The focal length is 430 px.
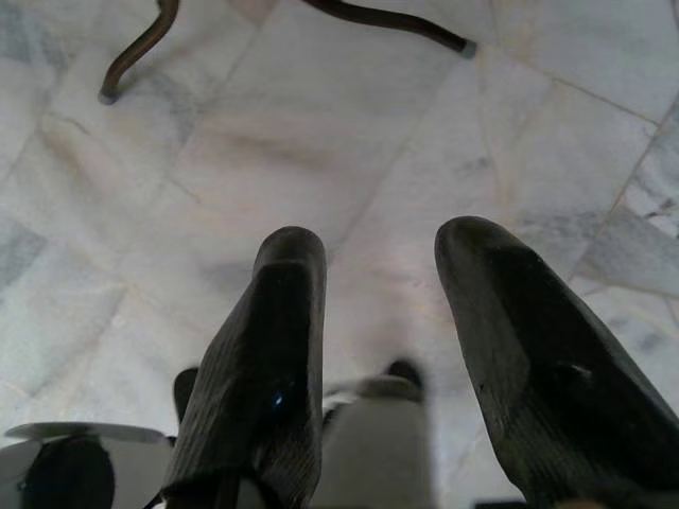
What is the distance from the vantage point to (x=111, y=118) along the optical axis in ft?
2.463

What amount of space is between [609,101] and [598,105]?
0.057ft

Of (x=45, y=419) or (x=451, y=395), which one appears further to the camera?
(x=45, y=419)

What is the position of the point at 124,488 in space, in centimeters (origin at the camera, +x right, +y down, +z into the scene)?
(-17.6, 19.4, 35.0)

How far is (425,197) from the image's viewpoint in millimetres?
664

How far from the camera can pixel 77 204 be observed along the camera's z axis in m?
0.741

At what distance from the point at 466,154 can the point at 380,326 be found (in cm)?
29.8

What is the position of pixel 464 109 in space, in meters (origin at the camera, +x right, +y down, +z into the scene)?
(0.196, -0.224, 0.672)

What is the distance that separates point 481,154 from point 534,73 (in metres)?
0.155

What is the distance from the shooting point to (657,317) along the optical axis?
61.8 centimetres

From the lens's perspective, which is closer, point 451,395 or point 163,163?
point 451,395

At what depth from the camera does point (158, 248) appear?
0.710m

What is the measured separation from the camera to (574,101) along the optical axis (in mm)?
659

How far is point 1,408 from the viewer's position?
0.722 m

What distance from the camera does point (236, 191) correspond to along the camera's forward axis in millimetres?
702

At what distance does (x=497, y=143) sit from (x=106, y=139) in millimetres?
659

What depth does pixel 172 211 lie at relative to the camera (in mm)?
714

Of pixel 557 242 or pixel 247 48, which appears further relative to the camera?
pixel 247 48

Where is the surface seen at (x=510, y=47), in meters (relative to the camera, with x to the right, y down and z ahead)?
(0.272, -0.326, 0.676)

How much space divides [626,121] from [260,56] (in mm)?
592

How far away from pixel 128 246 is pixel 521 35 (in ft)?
2.388
